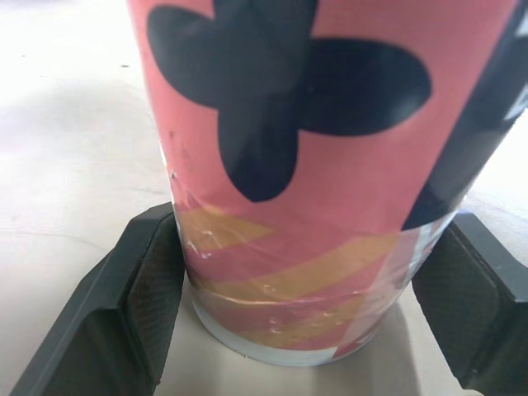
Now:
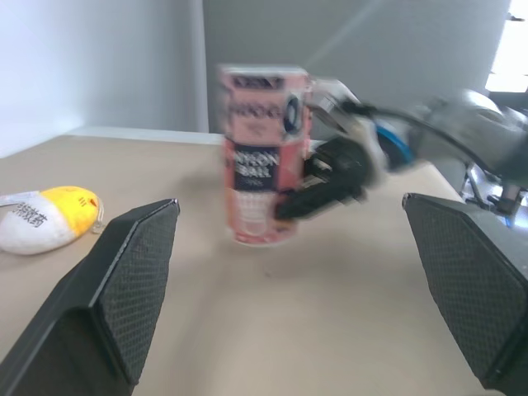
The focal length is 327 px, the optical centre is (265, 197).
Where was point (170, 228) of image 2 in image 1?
on the gripper
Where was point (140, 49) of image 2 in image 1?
out of view
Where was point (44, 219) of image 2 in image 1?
out of view
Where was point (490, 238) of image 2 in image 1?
on the gripper
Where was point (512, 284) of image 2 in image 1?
on the gripper
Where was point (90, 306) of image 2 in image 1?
on the gripper
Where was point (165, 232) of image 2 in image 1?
on the gripper
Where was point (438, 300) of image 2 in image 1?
on the gripper
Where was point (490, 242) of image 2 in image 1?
on the gripper
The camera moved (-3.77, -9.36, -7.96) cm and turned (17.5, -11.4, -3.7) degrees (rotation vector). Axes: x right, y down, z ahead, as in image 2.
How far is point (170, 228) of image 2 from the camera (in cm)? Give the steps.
Same point in image 1: it moves with the camera, so can't triangulate
Depth ~ 9.1 cm
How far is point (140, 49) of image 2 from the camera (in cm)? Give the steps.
Same point in image 1: out of view, so can't triangulate
Depth ~ 89.5 cm
